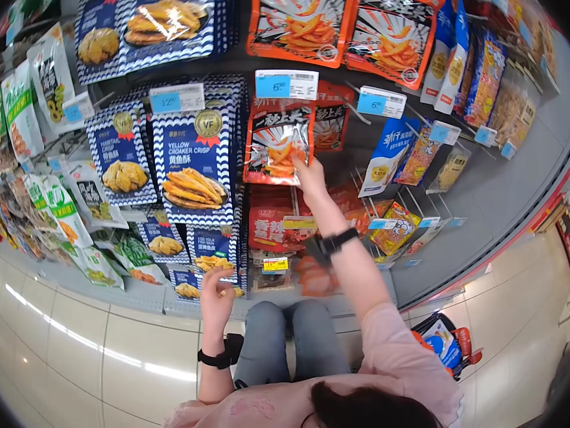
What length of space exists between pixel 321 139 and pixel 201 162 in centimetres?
40.1

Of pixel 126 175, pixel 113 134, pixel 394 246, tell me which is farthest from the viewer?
pixel 394 246

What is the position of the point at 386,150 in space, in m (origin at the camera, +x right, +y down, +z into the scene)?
(0.238, -0.145, 0.455)

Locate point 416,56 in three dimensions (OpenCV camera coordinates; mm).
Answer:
(230, -267, 251)

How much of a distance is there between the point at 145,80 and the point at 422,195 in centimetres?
133.0

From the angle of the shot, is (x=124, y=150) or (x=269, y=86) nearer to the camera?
(x=269, y=86)

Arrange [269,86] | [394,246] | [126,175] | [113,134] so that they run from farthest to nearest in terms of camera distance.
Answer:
[394,246], [126,175], [113,134], [269,86]

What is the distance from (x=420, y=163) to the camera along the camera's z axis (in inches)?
22.25

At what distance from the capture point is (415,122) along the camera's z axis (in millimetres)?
448

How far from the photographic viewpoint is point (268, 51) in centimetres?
28.0

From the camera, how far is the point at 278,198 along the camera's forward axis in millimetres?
631

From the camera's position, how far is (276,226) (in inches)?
25.78

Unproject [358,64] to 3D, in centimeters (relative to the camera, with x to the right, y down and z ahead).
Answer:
(13.1, -25.7, 29.9)

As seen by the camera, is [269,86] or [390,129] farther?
[390,129]

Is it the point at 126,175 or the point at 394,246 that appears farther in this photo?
the point at 394,246

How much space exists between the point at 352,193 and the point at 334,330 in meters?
0.458

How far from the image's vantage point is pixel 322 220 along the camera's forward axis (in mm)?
387

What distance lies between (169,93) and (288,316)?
2.528ft

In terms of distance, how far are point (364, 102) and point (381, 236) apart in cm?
64.5

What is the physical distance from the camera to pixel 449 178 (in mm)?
582

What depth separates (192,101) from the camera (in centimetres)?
25.4

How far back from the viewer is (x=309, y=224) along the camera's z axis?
20.30 inches

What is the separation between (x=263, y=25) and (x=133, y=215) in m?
0.519
